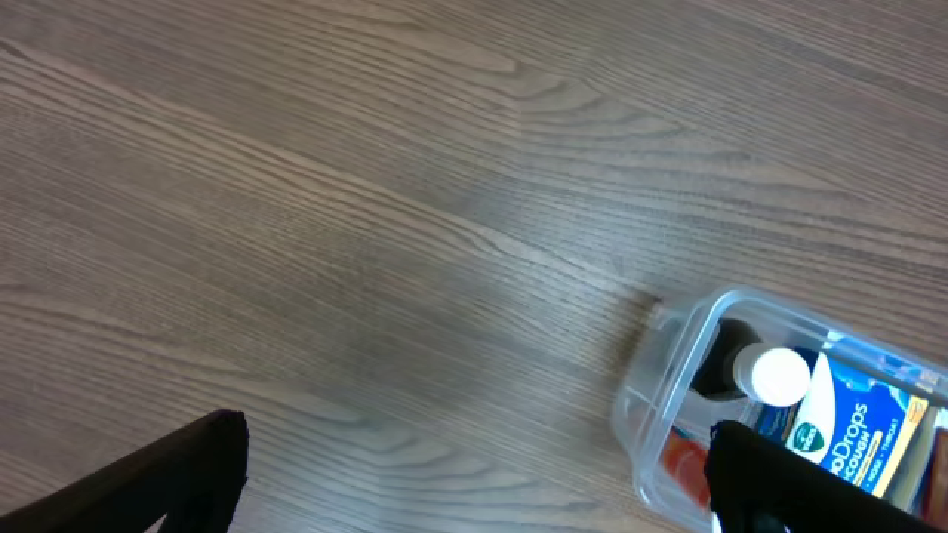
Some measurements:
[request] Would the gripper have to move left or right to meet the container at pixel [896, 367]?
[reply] Easy: right.
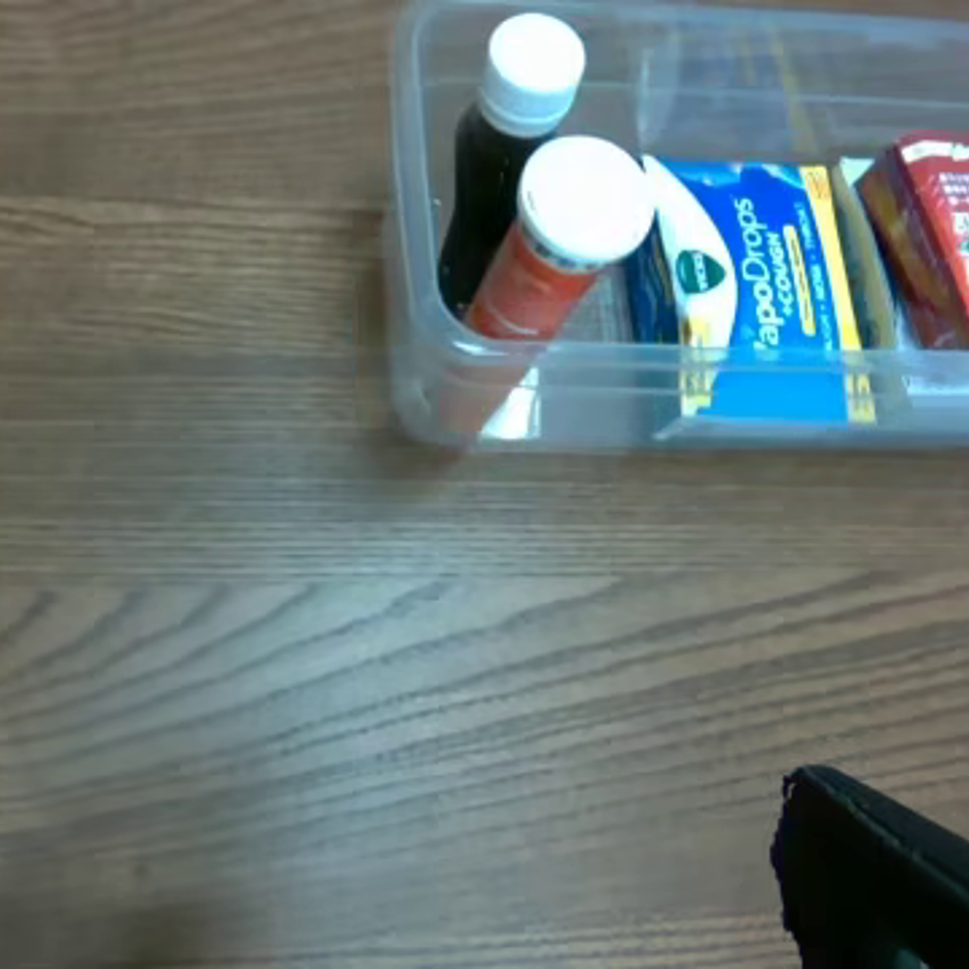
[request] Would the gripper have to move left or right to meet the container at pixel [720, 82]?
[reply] Easy: right.
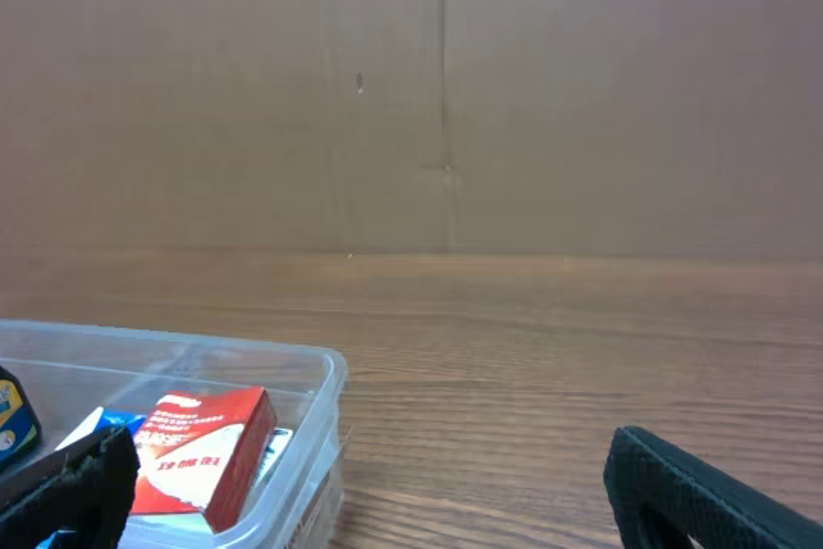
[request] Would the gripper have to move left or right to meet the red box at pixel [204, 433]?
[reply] Easy: left.
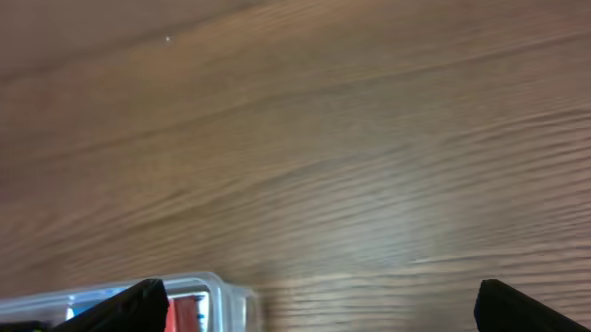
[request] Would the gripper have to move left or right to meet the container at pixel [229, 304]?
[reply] Easy: left.
